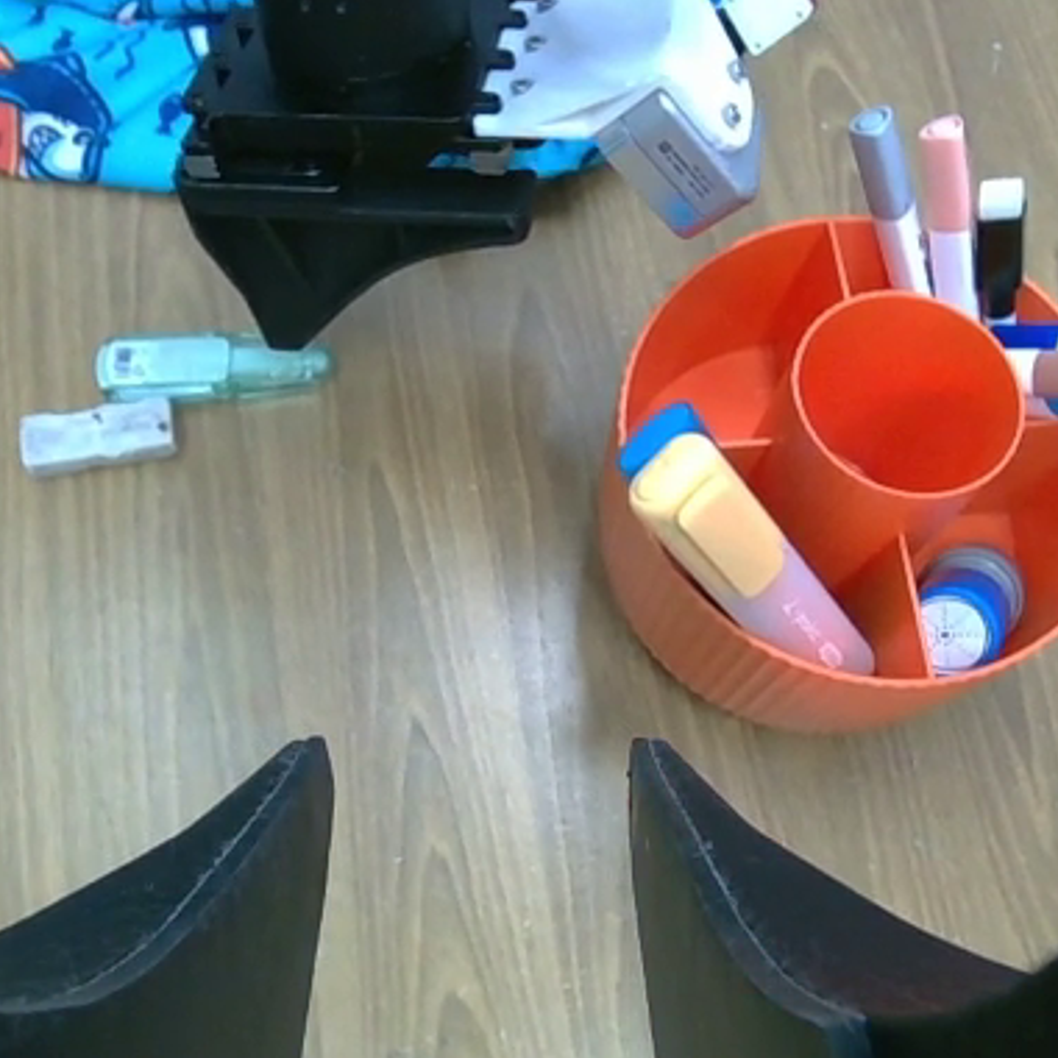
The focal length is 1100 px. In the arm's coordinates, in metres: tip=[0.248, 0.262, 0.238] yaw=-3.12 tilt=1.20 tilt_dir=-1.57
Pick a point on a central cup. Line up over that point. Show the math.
Central cup: pixel (895, 427)
Where the gripper would land: (471, 901)
Error right in the picture ≈ 0.129 m
Error up in the picture ≈ 0.134 m
Picture right, in the arm's axes = (cos(yaw), sin(yaw)) = (cos(-3.12), sin(-3.12)) = (-1.000, -0.022)
Picture up, in the arm's axes = (-sin(yaw), cos(yaw)) = (0.022, -1.000)
Move = error right × picture right + error up × picture up = 0.129 × (-1.000, -0.022) + 0.134 × (0.022, -1.000) = (-0.126, -0.137) m
Goal = tip + move = (0.248, 0.262) + (-0.126, -0.137) = (0.122, 0.125) m
Length of the move = √((-0.126)² + (-0.137)²) = 0.186 m
Lined up to begin with (within 0.02 m)? 0.186 ≥ 0.02, so no
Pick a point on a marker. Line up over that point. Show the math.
Marker: pixel (878, 143)
Where the gripper would land: (471, 901)
Error right in the picture ≈ 0.112 m
Error up in the picture ≈ 0.194 m
Picture right, in the arm's axes = (cos(yaw), sin(yaw)) = (cos(-3.12), sin(-3.12)) = (-1.000, -0.022)
Picture up, in the arm's axes = (-sin(yaw), cos(yaw)) = (0.022, -1.000)
Move = error right × picture right + error up × picture up = 0.112 × (-1.000, -0.022) + 0.194 × (0.022, -1.000) = (-0.108, -0.196) m
Goal = tip + move = (0.248, 0.262) + (-0.108, -0.196) = (0.140, 0.066) m
Length of the move = √((-0.108)² + (-0.196)²) = 0.224 m
Lined up to begin with (within 0.02 m)? 0.224 ≥ 0.02, so no
